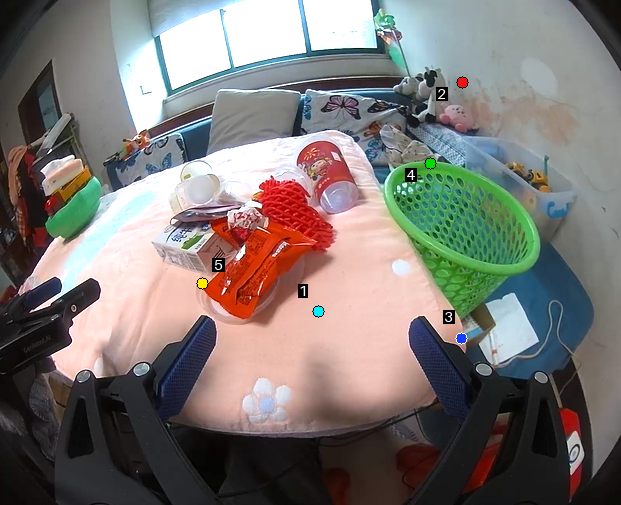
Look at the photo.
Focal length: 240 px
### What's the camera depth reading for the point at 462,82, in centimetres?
84 cm

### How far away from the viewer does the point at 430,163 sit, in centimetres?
39 cm

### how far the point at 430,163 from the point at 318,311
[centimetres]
35 cm

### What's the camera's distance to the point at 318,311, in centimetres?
22 cm

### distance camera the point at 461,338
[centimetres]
18 cm

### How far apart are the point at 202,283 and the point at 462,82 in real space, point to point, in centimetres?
144 cm

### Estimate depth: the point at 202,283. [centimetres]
27 cm

